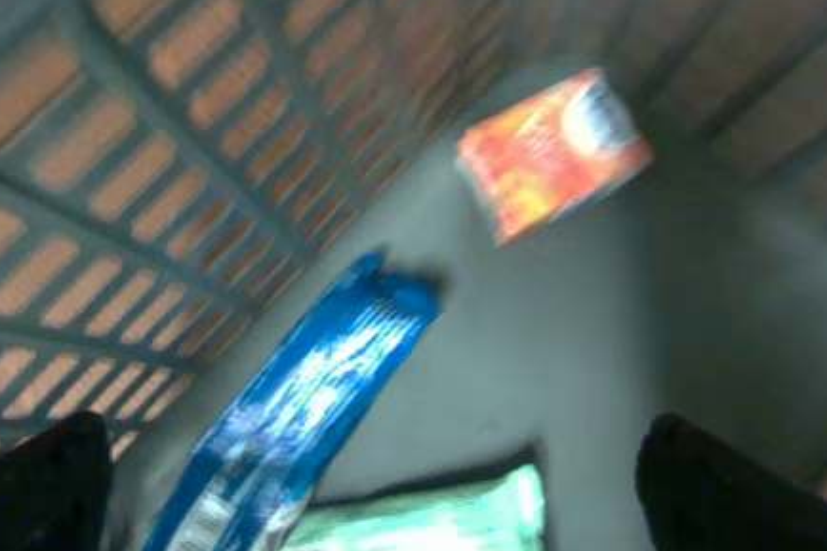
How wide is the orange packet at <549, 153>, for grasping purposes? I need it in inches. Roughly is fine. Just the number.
2
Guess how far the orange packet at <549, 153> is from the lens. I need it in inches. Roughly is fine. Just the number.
12
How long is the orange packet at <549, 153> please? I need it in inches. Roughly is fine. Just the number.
3
